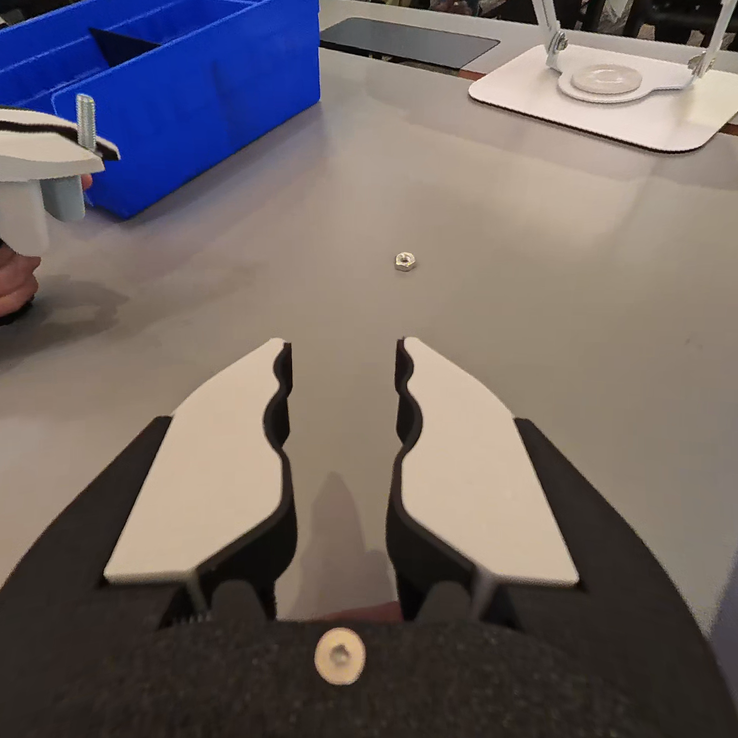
1. Quick one: depth of the point at (736, 122)? Use centimeters. Reply in plain English.
Around 37.5 cm.
2. In this picture, how far from the camera is the point at (592, 170)? Use centimeters. Reply in plain English.
Estimated at 34.9 cm.
3. Along the camera's viewing axis, how much farther is the point at (318, 233) than the point at (425, 370)? Use centimeters. Reply in plain English.
21.3 cm more distance.
